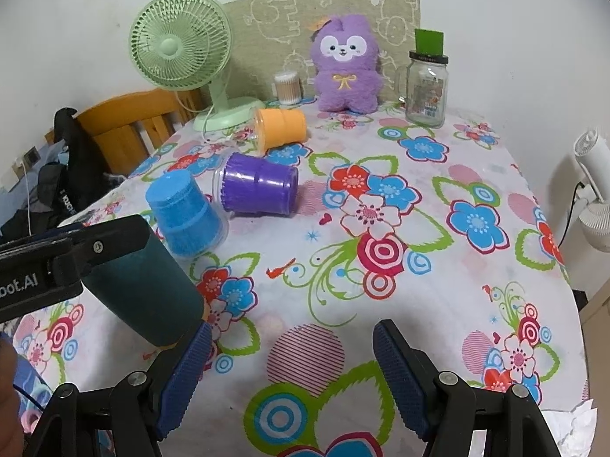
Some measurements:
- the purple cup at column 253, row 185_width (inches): 3.3
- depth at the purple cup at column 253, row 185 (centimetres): 26.6
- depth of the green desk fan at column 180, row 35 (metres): 0.327
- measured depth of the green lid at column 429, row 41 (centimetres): 30.1
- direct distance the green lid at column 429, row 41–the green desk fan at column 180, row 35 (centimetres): 42.6
